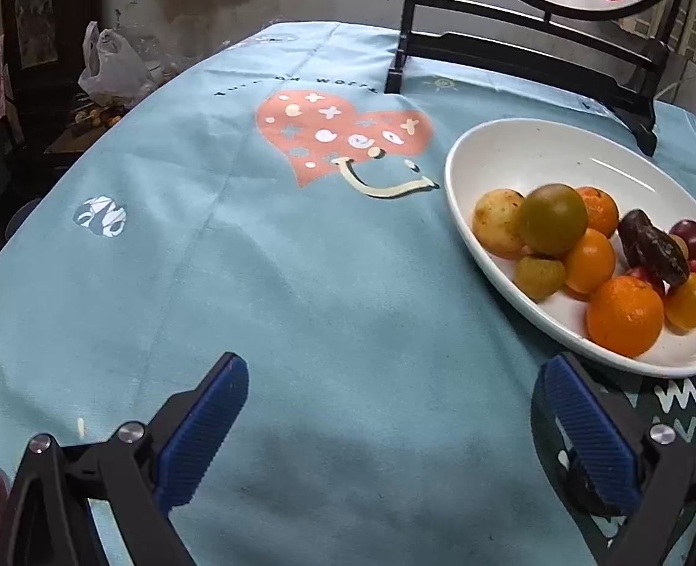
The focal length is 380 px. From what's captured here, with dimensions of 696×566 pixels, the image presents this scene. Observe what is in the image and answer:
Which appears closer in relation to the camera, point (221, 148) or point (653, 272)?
point (653, 272)

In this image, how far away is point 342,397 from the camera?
16.7 centimetres

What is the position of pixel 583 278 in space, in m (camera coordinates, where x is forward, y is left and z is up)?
(0.177, -0.129, 0.000)

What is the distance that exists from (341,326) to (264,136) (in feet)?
0.591

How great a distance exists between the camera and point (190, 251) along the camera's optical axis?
213mm

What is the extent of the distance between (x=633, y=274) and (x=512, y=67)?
1.110ft

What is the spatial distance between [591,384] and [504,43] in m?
0.447

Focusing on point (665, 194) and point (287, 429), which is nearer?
point (287, 429)

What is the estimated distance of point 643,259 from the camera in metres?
0.170

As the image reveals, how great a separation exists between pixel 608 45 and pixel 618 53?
0.061 ft

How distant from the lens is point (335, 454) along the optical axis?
0.151 metres

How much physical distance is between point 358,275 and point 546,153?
0.716 ft

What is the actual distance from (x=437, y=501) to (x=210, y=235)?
0.192 meters

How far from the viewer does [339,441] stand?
0.507 feet

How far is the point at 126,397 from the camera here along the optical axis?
15.8 cm

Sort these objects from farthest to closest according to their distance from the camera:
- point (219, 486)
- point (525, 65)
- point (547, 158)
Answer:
1. point (525, 65)
2. point (547, 158)
3. point (219, 486)

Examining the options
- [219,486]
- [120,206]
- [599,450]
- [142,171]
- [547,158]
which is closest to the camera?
[599,450]

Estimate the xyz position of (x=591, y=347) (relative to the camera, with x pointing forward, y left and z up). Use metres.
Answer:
(0.143, -0.109, -0.032)

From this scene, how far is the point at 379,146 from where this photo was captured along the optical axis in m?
0.285

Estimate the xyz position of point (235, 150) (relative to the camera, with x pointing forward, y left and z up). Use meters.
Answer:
(0.271, 0.090, 0.101)

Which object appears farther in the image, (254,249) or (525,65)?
(525,65)

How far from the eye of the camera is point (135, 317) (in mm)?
184

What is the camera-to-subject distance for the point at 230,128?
28.5 centimetres
